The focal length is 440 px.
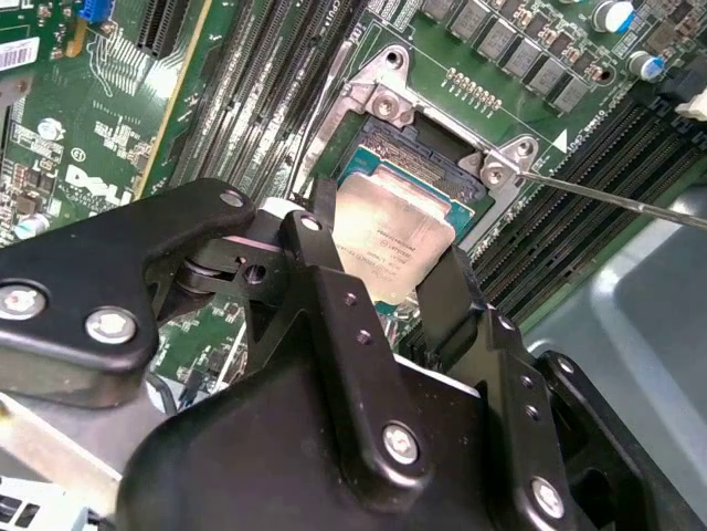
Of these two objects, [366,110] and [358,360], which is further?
[366,110]

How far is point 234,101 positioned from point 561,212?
0.125m

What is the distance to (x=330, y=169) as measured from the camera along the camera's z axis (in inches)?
6.33

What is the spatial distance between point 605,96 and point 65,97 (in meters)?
0.184

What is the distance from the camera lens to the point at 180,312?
0.318 feet

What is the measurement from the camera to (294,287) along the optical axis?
0.095 m

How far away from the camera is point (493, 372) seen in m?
0.096

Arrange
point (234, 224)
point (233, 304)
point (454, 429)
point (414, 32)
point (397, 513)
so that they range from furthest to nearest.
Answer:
point (233, 304), point (414, 32), point (234, 224), point (454, 429), point (397, 513)

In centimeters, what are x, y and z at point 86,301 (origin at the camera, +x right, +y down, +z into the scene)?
(-3.8, 0.5, 6.2)

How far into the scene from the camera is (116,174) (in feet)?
0.544

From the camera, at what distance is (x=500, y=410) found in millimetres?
82

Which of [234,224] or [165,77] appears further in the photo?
[165,77]

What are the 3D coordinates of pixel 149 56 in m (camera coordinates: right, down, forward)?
(-0.066, -0.068, 0.142)

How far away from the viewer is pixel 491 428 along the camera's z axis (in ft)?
0.266

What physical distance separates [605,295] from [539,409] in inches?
4.53

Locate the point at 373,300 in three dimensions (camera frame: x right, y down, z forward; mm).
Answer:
(8, 13, 160)

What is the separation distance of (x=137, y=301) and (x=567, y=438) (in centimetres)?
9.7

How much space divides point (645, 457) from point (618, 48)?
0.120 m

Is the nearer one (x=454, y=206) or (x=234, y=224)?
(x=234, y=224)

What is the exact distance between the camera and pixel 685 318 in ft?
0.483

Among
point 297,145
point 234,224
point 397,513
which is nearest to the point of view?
point 397,513

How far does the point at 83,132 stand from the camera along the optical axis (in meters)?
0.157

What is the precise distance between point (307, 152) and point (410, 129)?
0.121 ft
